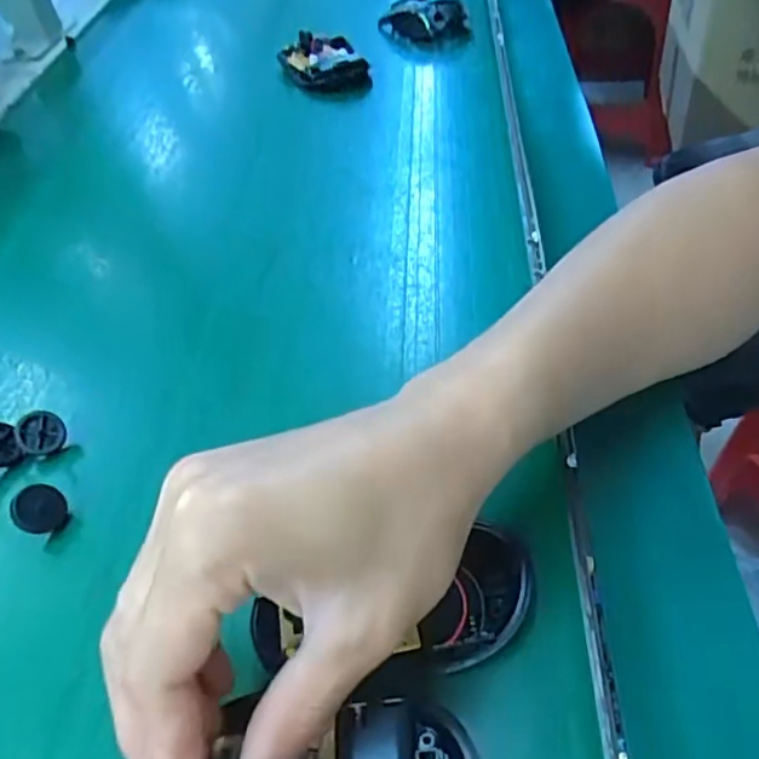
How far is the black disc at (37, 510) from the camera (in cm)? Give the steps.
Edges: (9, 513), (71, 513)
Actual span ≈ 2.5 cm
Apparent span = 71 − 9 = 62 px
Focal length ≈ 710 px
Distance from the camera = focal length × actual span ÷ apparent span = 710 × 2.5 ÷ 62 = 28.6 cm
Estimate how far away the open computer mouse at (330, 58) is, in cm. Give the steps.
Edges: (277, 58), (370, 72)
Actual span ≈ 7.8 cm
Apparent span = √((370 − 277)² + (72 − 58)²) = 94 px
Distance from the camera = focal length × actual span ÷ apparent span = 710 × 7.8 ÷ 94 = 58.9 cm
